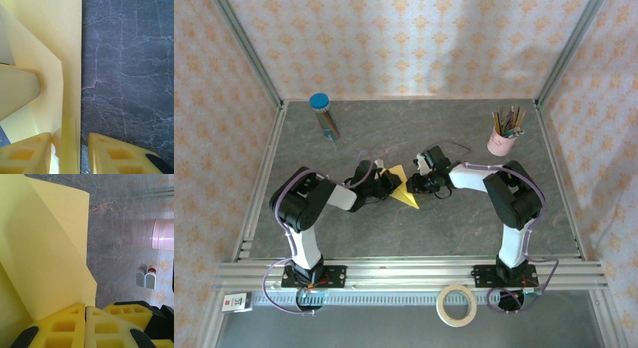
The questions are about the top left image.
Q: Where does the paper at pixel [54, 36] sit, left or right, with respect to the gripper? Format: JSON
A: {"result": "left"}
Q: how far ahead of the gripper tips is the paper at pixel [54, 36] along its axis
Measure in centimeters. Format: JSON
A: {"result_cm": 3}
